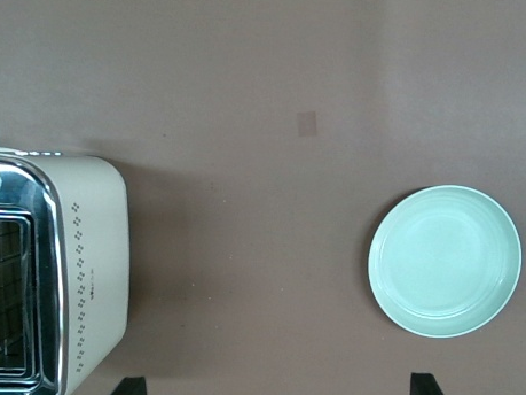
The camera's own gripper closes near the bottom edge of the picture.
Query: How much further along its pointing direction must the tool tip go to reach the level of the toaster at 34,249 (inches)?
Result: 8.4 inches or so.
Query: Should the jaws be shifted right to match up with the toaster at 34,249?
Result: no
